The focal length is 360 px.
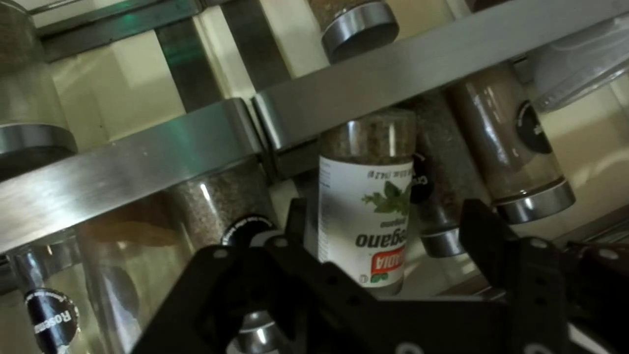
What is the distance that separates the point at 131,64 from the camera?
0.759ft

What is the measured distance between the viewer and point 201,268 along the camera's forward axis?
105mm

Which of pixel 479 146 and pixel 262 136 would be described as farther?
pixel 479 146

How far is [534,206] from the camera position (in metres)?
0.191

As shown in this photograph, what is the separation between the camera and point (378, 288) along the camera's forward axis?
0.165 meters

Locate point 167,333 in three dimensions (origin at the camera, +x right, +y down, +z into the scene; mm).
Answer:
(-34, 35, 81)

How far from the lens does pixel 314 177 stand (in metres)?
0.223

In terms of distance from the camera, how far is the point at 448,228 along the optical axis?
7.30 inches

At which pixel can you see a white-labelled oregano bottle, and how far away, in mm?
[366,216], 156 mm

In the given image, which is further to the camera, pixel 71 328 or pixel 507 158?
pixel 507 158

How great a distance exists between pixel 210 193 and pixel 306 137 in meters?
0.051

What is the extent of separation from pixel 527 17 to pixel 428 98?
5.4 cm

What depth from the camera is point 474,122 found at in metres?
0.197

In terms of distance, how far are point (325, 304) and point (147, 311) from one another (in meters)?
0.104

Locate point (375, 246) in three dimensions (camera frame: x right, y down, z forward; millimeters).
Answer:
(26, 30, 159)

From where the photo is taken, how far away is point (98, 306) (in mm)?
151

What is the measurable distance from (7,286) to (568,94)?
12.36 inches

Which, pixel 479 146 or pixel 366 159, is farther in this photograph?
pixel 479 146
